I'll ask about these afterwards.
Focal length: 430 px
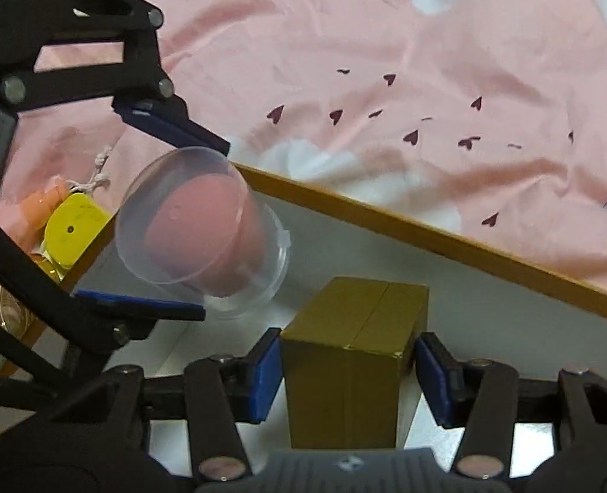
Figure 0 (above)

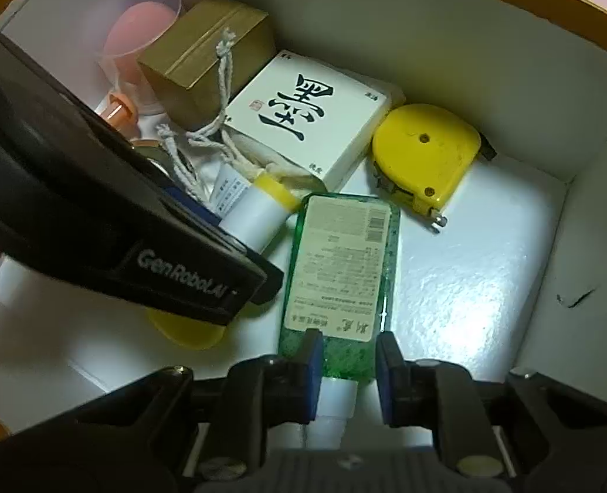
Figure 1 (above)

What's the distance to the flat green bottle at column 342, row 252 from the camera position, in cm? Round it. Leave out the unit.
19
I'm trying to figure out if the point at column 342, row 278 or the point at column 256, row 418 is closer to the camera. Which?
point at column 256, row 418
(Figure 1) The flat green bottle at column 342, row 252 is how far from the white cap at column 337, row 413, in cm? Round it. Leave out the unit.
7
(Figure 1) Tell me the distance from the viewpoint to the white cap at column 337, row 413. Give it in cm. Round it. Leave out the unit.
18
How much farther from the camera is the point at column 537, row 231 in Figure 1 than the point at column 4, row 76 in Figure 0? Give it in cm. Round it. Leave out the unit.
11
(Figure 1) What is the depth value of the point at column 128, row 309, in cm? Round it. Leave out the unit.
22
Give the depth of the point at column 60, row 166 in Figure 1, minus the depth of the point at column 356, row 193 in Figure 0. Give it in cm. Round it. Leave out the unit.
-23
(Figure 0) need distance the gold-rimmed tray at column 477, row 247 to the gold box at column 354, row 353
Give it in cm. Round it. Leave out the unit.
9
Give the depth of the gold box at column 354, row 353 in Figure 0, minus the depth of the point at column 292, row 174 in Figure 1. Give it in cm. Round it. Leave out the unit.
-9
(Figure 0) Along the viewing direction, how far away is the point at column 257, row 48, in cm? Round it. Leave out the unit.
35
